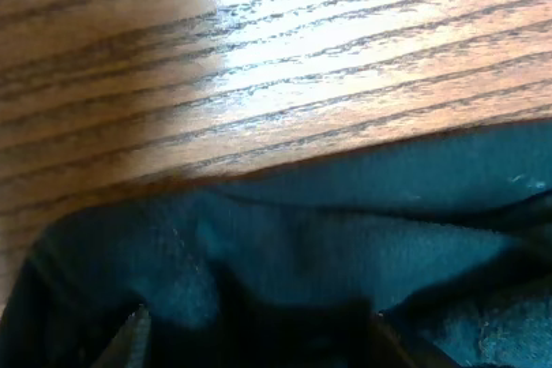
Operator: Please say whether the navy garment at (503, 232) lies to the right of the robot's hand.
Robot: yes
Operator: After going 8.2 cm forward, am I still short of the navy garment at (503, 232)?
Robot: no
Operator: Find how much the navy garment at (503, 232) is above or below the end effector axis, per the wrist camera. (in cm)
Robot: up 0.2
